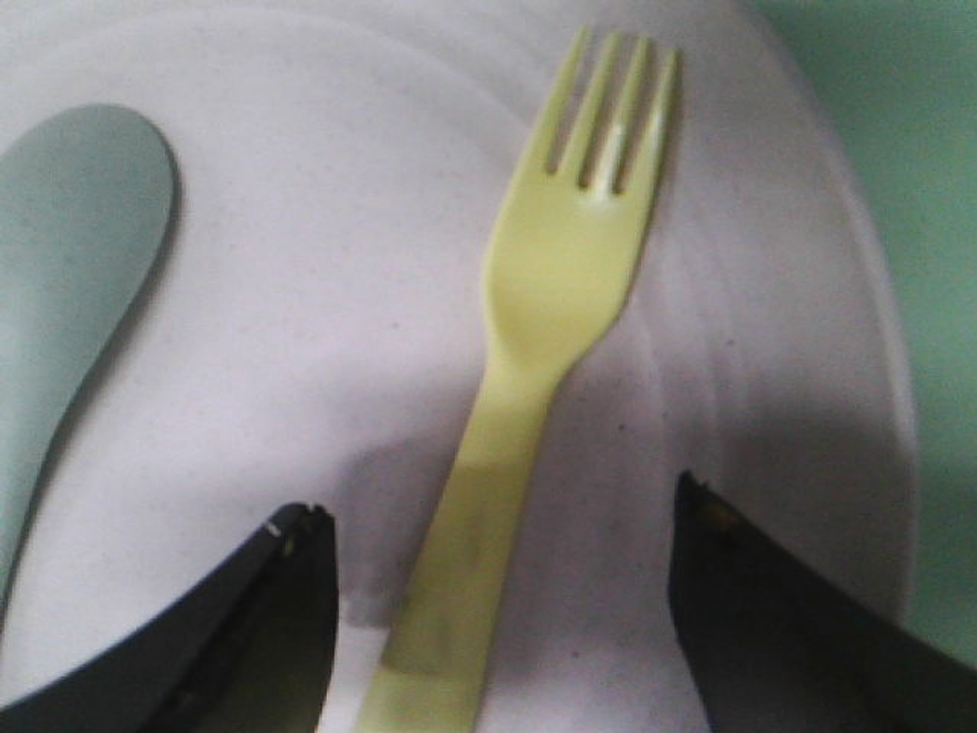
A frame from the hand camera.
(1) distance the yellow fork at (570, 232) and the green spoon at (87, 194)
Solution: Just about 3.3 in.
